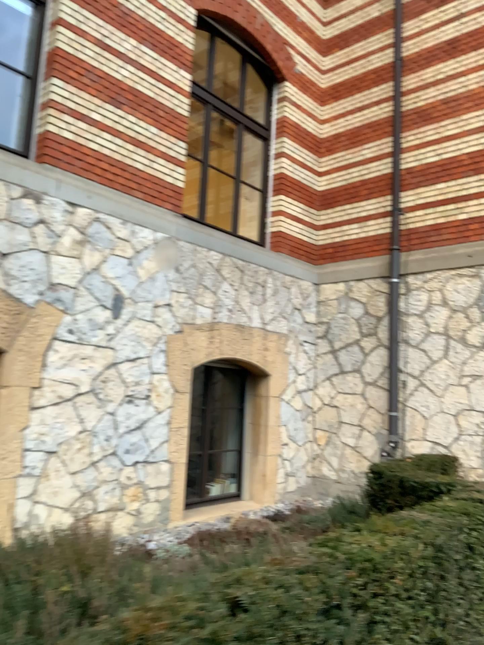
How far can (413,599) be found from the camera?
7.08ft

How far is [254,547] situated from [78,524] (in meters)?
1.84

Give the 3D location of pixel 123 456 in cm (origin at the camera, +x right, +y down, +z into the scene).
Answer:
(-106, 127, 489)

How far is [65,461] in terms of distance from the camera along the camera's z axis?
14.6 ft

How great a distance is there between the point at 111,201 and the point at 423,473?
350 centimetres

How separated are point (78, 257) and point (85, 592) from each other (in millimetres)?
2896

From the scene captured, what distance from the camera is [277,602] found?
158 centimetres

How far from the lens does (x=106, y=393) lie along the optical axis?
4.79 m

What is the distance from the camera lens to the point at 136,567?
300cm

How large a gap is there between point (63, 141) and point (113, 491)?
3116 mm

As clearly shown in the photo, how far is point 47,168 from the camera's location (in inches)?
179

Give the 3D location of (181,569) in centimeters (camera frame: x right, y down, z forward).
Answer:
(-34, 146, 311)

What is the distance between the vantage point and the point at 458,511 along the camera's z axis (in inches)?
105

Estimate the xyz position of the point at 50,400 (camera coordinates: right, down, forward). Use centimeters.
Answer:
(-155, 69, 438)

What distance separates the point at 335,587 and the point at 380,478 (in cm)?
237

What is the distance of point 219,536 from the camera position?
3963mm

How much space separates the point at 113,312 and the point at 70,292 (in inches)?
17.8

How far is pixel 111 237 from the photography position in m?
4.93
